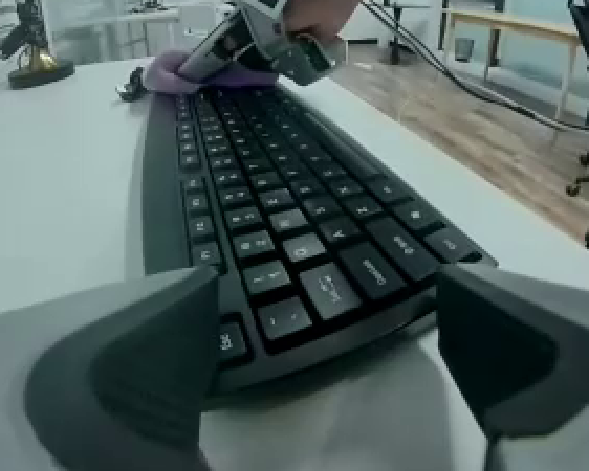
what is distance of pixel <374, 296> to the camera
115 mm
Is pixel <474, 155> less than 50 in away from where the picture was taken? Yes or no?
no
